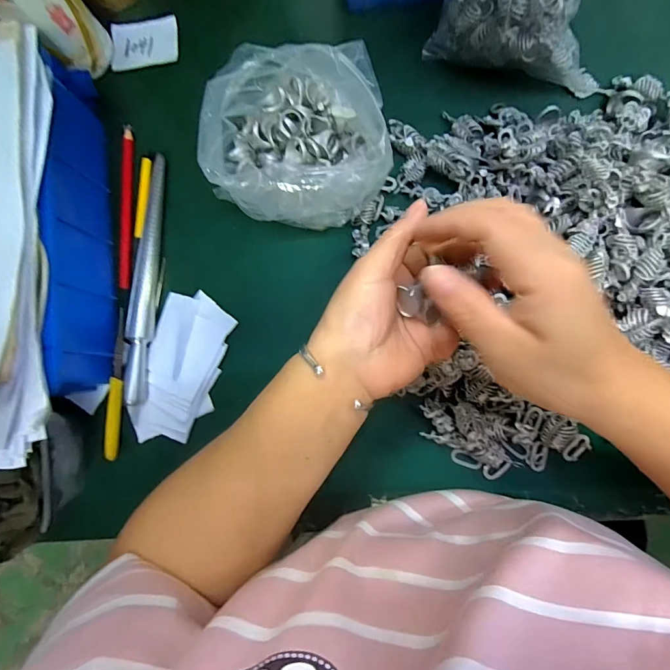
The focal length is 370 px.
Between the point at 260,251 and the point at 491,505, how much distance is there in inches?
11.48

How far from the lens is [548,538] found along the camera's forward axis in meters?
0.20

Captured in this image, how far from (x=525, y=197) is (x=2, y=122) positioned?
0.40 meters

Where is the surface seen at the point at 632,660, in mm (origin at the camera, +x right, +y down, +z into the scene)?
(125, 137, 155)

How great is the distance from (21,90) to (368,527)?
15.53 inches

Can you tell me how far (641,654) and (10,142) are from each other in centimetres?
47.4

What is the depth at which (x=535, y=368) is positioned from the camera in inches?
6.88

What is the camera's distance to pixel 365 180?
28.8 cm

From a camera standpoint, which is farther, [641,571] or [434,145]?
[434,145]

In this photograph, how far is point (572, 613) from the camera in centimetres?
17.2

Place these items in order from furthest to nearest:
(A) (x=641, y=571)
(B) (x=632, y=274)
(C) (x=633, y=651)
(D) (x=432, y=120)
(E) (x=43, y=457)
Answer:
(D) (x=432, y=120), (E) (x=43, y=457), (B) (x=632, y=274), (A) (x=641, y=571), (C) (x=633, y=651)

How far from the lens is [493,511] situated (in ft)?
0.85

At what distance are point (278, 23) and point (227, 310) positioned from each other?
29.8cm

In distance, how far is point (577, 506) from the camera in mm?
296

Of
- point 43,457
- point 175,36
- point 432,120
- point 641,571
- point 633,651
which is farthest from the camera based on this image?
point 175,36

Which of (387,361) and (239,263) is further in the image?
(239,263)

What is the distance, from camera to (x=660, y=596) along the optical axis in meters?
0.17

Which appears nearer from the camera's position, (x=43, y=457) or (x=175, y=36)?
(x=43, y=457)

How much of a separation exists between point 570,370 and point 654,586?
0.366 ft

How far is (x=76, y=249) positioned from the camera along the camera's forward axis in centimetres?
31.5

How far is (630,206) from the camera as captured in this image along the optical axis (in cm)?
27.7

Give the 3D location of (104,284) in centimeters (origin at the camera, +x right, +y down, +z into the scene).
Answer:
(-21.3, -4.6, 34.9)

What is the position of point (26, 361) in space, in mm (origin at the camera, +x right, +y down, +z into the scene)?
(-212, 19, 260)
